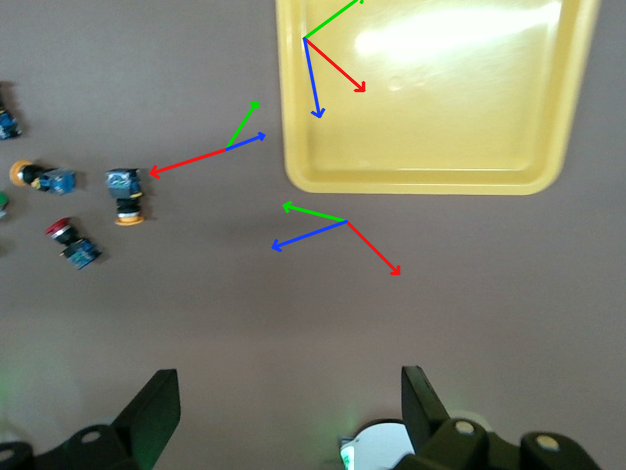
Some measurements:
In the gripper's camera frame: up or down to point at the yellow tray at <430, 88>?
up
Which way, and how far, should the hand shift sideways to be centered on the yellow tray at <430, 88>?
right: 15.3 cm
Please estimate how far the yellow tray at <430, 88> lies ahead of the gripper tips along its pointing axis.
31.4 cm
